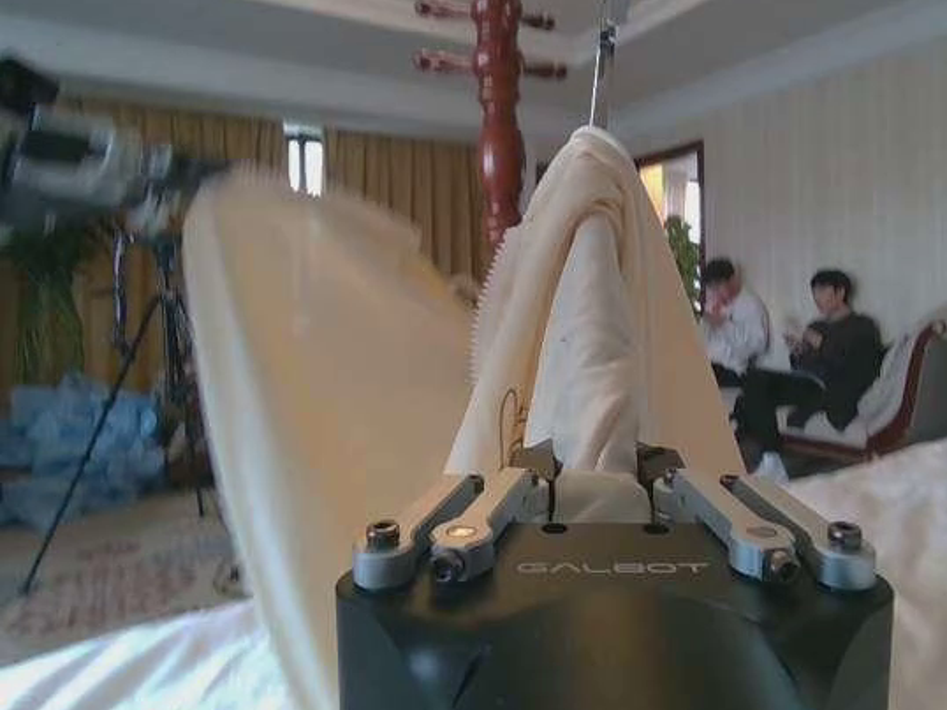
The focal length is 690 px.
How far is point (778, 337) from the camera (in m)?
4.41
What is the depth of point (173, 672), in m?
0.59
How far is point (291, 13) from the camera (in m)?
3.55
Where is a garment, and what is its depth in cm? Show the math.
Position in the image: (736, 342)
Edges: (723, 314), (755, 358)
Apparent size = sqrt((755 - 723)**2 + (358 - 314)**2) = 54 px
Real size ~ 35.3 cm
Distance from the camera = focal length * real size / apparent size = 690 * 35.3 / 54 = 451.1 cm
